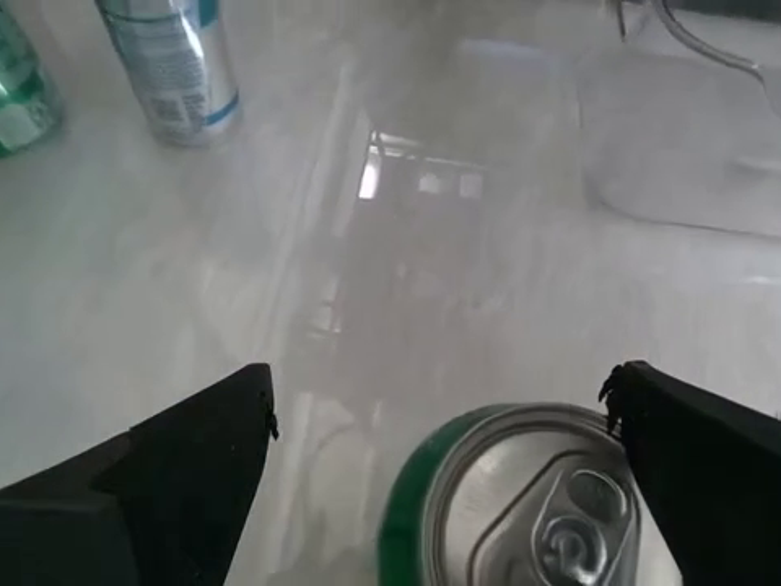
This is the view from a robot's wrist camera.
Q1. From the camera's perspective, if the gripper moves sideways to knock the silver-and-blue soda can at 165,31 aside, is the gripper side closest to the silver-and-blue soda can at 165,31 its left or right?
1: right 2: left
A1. 2

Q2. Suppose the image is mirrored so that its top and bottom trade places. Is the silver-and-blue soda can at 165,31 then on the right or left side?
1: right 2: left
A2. 2

